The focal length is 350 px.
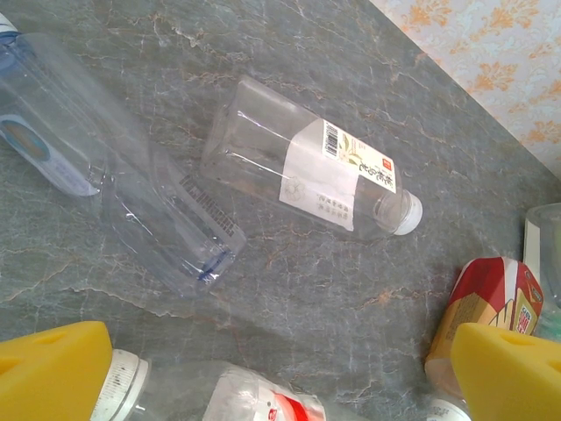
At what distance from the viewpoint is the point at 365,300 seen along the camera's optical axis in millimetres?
304

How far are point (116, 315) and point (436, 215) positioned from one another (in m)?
0.339

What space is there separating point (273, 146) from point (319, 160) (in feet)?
0.124

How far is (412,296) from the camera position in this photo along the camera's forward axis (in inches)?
13.27

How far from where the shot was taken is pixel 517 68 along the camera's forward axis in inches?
17.87

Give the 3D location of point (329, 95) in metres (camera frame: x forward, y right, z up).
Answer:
(0.341, 0.052, 0.115)

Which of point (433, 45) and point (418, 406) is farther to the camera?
point (433, 45)

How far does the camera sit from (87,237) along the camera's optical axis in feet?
0.666

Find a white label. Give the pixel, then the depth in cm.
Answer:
(301, 171), 24.5 cm

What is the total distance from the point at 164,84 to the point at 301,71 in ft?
0.454

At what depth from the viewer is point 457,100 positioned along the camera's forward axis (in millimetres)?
476

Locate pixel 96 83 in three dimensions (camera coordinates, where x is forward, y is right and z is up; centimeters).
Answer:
(18.1, -9.5, 6.7)

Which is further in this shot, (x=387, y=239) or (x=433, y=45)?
(x=433, y=45)

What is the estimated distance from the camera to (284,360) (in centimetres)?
25.1

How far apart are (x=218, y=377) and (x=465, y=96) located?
0.504 metres

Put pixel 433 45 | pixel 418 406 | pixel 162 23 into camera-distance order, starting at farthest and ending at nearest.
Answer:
pixel 433 45 > pixel 418 406 > pixel 162 23

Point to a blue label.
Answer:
(42, 158)

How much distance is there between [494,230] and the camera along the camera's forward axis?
1.471 feet

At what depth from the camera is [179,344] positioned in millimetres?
216
